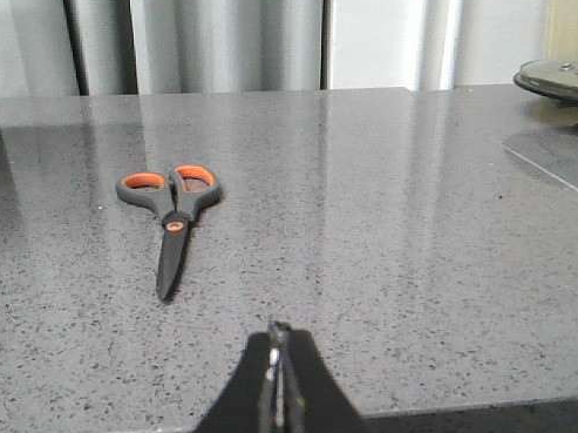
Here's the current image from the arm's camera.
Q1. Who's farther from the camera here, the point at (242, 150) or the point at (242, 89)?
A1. The point at (242, 89) is the farther one.

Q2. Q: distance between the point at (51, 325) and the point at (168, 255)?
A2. ~8.0 centimetres

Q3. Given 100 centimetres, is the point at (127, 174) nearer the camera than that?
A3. Yes.

